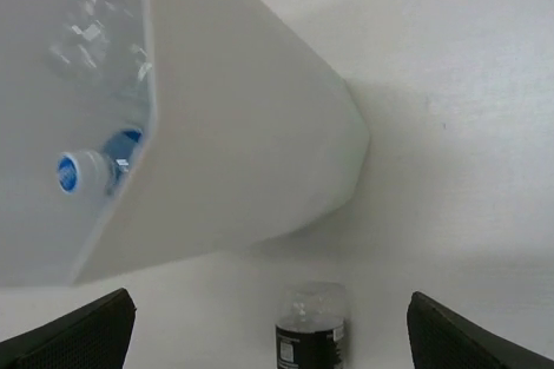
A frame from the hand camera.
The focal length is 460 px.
The approach-axis offset between the TCP and the blue-labelled bottle is 6.3 inches.
The left-right offset of the blue-labelled bottle with respect to the end effector is 5.3 inches left.
The approach-axis offset between the TCP and the black label is 4.0 inches.
The off-center distance of the black label from the gripper centerline is 0.8 inches right.
